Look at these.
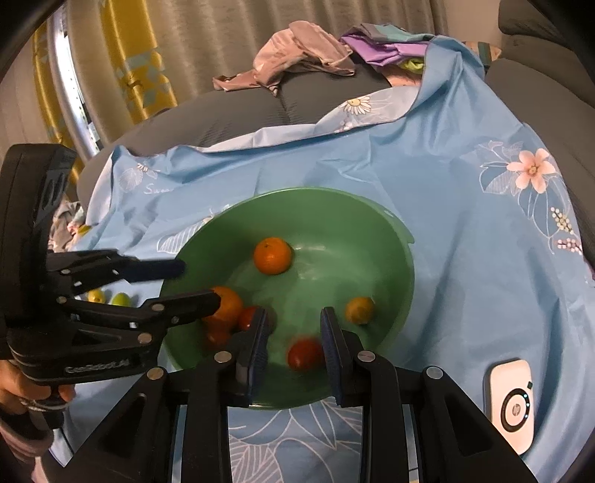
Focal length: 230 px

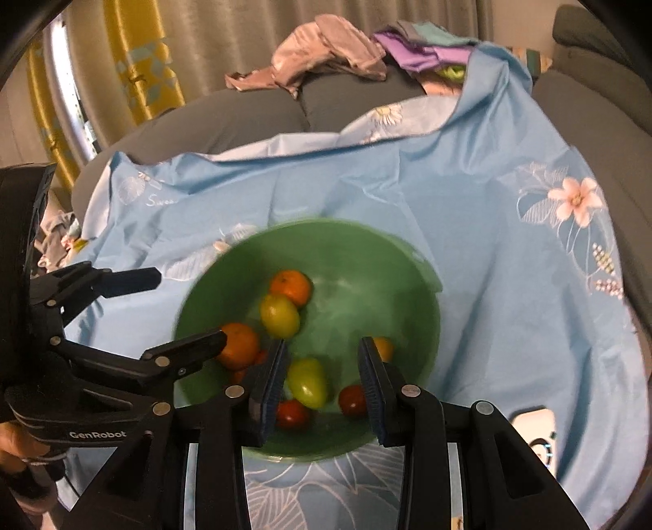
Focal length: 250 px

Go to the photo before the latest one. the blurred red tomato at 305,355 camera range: 6.2 inches.
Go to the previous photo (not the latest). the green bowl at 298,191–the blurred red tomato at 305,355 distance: 6.2 inches.
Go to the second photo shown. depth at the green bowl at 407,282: 7.7 inches.
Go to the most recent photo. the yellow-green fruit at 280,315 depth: 9.1 inches.
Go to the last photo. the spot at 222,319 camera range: 9.4 inches.
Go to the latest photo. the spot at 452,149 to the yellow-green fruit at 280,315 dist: 17.4 inches.
